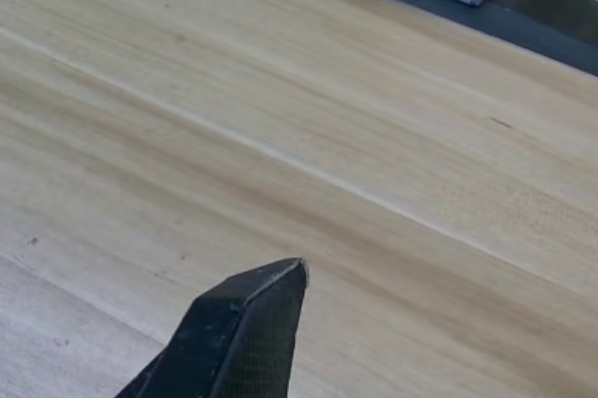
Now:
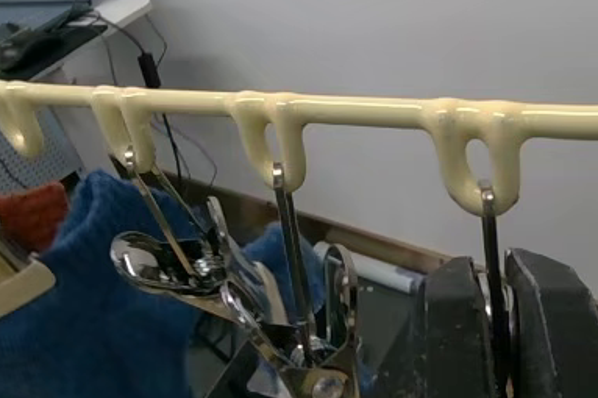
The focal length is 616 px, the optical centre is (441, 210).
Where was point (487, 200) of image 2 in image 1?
moved
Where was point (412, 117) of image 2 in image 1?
moved
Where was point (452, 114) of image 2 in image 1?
moved
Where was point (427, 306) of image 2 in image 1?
on the gripper
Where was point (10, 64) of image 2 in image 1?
out of view
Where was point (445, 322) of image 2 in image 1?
on the gripper
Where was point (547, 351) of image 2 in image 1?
on the gripper
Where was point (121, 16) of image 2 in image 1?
out of view
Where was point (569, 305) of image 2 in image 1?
on the gripper
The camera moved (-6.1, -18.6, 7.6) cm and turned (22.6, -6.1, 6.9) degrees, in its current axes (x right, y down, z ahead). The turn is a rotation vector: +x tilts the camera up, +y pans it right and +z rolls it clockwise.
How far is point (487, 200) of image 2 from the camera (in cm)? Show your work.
Same point in image 1: it moved, so can't triangulate
Estimated depth ~ 10.2 cm
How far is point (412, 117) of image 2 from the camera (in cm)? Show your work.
Same point in image 1: it moved, so can't triangulate
Estimated depth ~ 10.1 cm
